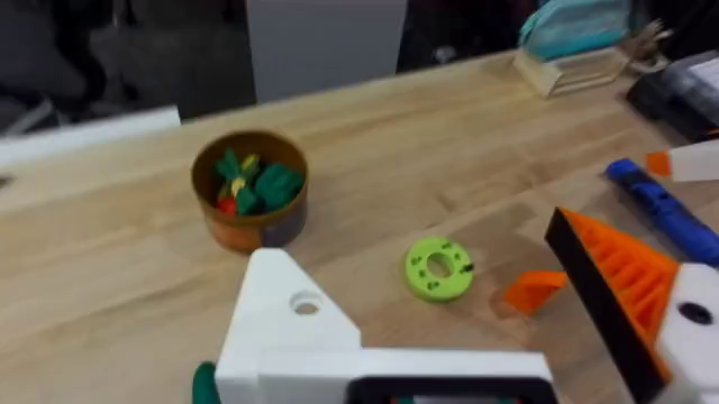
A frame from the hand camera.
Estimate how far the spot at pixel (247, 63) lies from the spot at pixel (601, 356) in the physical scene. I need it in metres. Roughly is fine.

about 2.3 m

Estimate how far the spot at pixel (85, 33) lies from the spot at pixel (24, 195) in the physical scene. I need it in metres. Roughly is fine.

about 0.9 m

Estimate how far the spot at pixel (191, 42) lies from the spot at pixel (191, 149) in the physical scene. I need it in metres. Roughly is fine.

about 2.0 m

